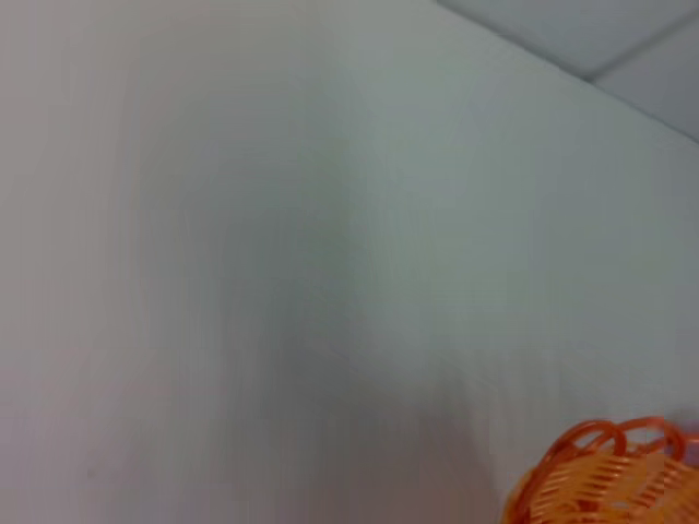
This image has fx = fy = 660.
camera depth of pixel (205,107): 9.9 in.
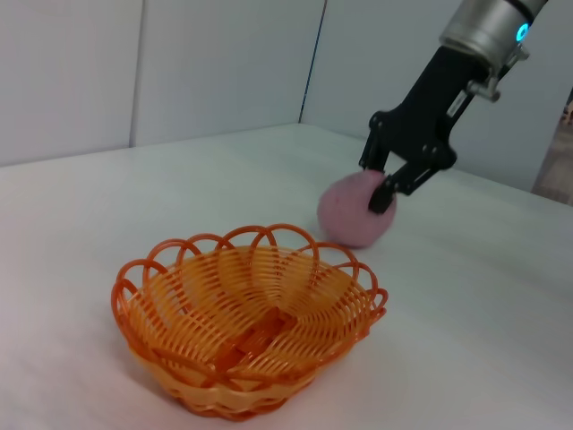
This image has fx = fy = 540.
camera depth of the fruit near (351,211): 17.5 in.
